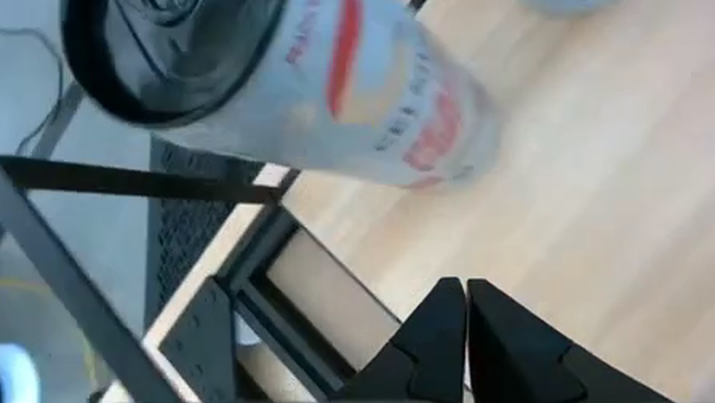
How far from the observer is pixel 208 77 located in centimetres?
10.2

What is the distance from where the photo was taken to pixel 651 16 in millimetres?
196

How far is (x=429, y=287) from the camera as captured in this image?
0.217 meters

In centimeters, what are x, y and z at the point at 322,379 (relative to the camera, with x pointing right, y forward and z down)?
(-1.7, 25.4, 8.7)

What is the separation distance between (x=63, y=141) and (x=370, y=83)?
5.741 feet

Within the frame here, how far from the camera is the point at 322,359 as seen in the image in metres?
0.254

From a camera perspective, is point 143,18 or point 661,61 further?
point 661,61

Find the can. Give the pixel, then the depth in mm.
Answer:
(274, 59), 97 mm

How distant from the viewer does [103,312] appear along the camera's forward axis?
13.5cm

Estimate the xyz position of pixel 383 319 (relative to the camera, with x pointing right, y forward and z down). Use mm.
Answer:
(12, 240, 55)

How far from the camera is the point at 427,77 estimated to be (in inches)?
5.65

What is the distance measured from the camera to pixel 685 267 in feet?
0.582

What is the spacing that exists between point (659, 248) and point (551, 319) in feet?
0.160

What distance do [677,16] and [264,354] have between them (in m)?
0.249

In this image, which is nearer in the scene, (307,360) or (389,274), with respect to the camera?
(389,274)

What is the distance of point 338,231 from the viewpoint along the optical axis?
238 millimetres

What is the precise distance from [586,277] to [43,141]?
183.3 centimetres

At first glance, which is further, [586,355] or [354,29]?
[354,29]
